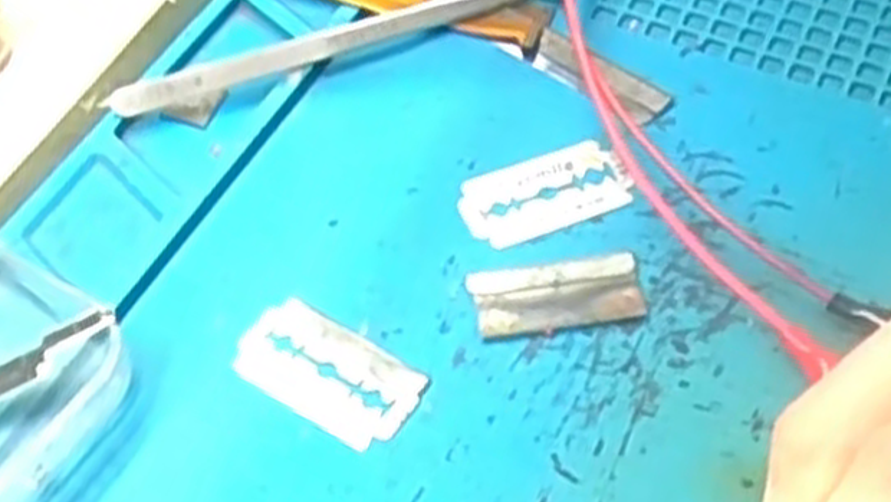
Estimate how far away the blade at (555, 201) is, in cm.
27.6
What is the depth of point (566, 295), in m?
0.256
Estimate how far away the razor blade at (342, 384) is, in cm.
24.9
